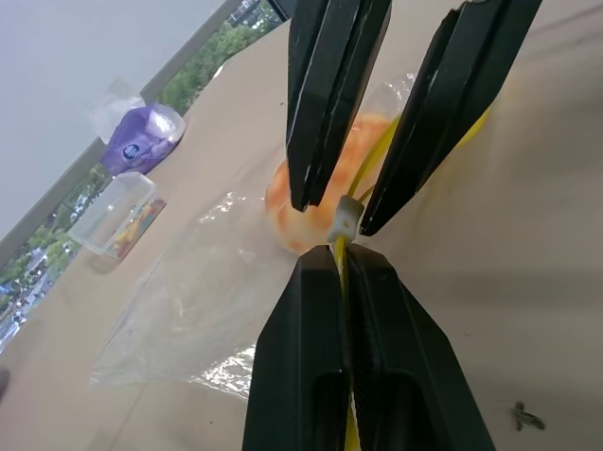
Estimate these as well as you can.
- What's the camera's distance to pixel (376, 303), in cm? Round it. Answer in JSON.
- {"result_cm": 7}
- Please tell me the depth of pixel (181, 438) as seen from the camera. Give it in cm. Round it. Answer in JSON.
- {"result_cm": 16}
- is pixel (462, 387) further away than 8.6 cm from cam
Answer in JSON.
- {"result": false}
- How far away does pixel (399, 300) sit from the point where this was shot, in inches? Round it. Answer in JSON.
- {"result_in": 3}
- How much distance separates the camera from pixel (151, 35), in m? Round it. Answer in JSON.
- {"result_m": 0.72}
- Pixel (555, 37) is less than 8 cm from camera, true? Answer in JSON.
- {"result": false}
